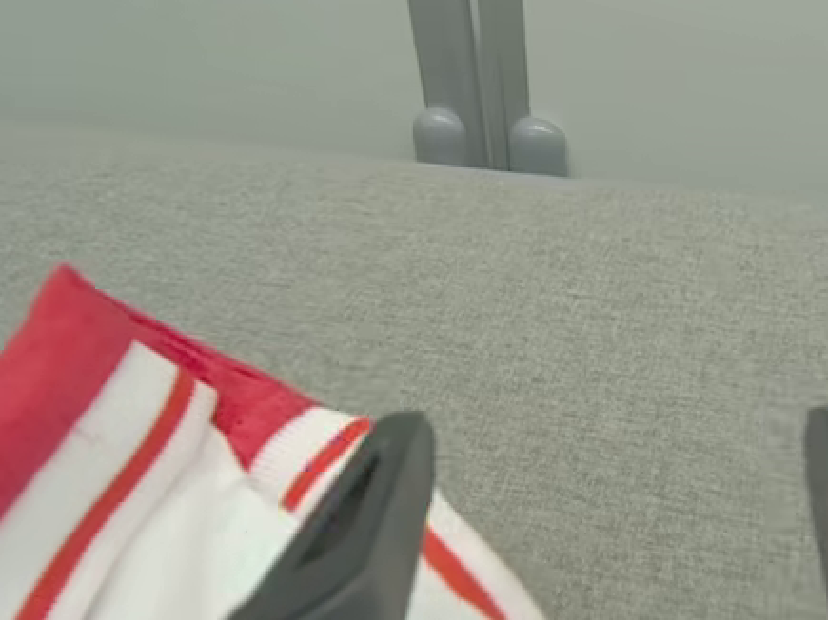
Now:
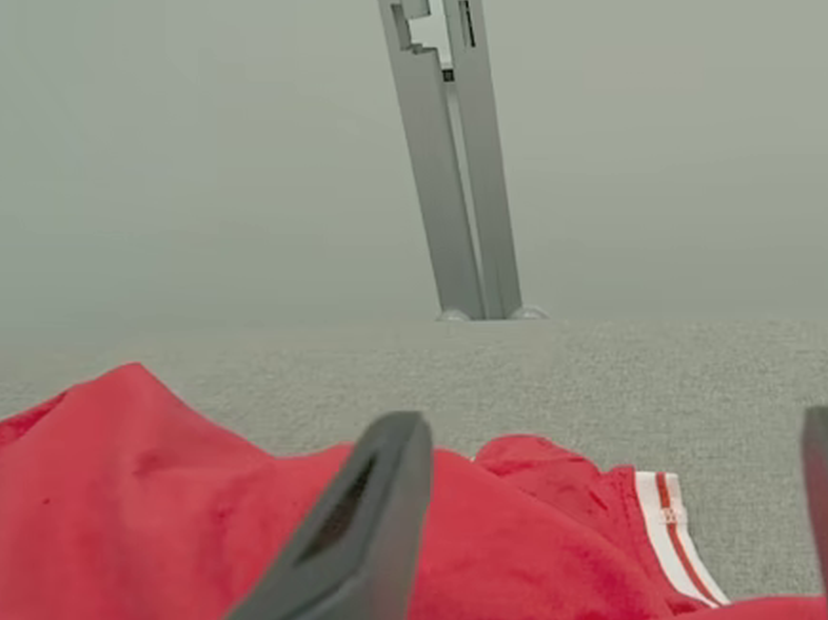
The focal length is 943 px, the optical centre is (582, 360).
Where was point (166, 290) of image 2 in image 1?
[79, 38]
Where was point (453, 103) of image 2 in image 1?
out of view
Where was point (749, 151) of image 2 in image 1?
out of view
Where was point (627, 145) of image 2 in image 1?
out of view
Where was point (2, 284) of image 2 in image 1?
out of view
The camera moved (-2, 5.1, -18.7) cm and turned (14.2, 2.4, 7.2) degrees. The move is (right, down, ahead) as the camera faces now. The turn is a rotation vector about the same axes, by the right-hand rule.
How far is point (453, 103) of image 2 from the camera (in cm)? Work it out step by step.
Match in image 1: out of view, so can't triangulate
Depth by eye: about 76.1 cm
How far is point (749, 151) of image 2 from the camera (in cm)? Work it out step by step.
Match in image 1: out of view, so can't triangulate
Depth by eye: about 74.2 cm
